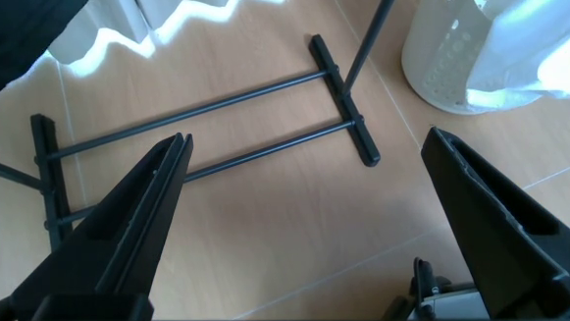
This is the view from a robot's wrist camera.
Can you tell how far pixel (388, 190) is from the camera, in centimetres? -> 83.5 centimeters
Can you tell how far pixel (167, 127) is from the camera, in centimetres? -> 85.2 centimeters
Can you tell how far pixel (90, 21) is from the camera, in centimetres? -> 84.9 centimeters
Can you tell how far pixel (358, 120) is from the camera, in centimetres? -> 85.5 centimeters
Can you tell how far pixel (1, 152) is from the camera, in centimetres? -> 80.0 centimeters
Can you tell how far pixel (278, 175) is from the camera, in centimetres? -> 82.9 centimeters
